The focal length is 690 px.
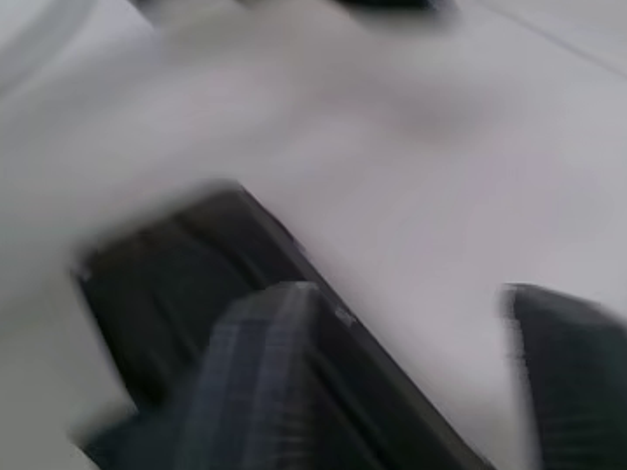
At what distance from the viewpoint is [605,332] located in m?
0.076

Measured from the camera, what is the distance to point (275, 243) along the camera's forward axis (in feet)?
0.928

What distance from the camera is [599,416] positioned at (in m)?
0.068

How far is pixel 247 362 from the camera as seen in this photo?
0.237ft

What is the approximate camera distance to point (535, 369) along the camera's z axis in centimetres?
8.3
